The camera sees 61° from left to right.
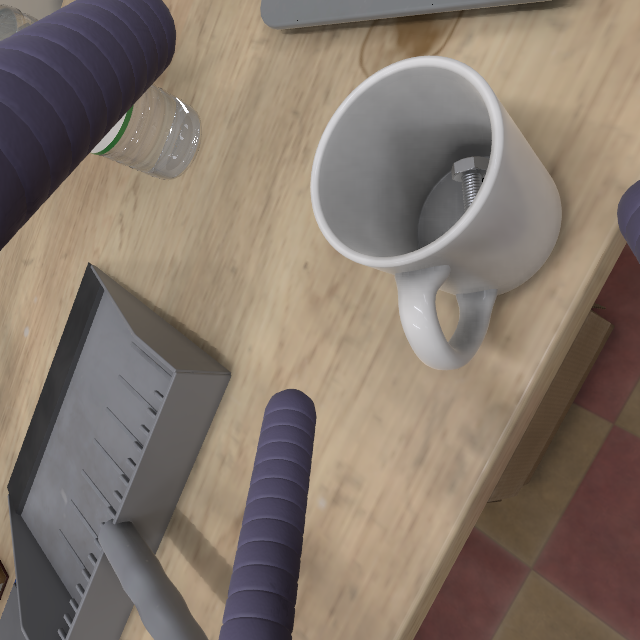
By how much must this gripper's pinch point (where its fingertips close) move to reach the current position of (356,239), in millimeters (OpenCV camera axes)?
(5, -13, 93)

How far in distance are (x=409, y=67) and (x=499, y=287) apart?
0.105 meters

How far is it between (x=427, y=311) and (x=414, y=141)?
97 millimetres

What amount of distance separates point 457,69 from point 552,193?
0.256 ft

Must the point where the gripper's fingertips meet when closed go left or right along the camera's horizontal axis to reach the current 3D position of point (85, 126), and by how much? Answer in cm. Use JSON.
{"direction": "left", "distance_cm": 4.1}

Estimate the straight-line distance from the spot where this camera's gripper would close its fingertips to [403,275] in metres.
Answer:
0.072

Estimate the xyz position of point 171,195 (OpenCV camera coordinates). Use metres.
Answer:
(-0.119, -0.100, 0.437)

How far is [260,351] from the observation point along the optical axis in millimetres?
360

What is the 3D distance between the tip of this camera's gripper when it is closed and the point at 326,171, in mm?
99

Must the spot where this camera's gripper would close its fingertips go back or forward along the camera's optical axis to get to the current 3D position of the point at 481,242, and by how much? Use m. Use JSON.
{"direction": "forward", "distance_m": 0.060}

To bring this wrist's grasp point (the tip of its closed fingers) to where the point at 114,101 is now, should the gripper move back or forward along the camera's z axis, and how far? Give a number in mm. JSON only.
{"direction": "back", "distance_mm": 59}

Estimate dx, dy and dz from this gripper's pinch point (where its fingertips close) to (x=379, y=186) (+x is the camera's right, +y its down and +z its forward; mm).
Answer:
(18, -42, 121)

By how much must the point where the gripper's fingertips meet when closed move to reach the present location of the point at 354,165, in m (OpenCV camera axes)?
(0.005, -0.047, 0.103)

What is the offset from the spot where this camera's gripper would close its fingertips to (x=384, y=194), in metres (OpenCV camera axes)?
(0.021, -0.040, 0.125)

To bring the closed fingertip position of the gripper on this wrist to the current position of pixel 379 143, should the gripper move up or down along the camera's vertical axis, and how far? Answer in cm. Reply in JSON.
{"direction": "up", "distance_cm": 5.8}

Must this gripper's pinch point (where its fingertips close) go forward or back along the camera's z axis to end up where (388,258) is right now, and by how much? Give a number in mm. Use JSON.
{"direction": "forward", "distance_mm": 60}

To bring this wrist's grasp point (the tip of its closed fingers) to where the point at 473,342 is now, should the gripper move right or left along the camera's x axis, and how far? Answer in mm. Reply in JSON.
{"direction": "right", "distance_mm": 55}

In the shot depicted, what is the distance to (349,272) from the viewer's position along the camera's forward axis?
0.325m

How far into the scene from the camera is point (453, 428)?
0.905 feet

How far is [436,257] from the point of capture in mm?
194
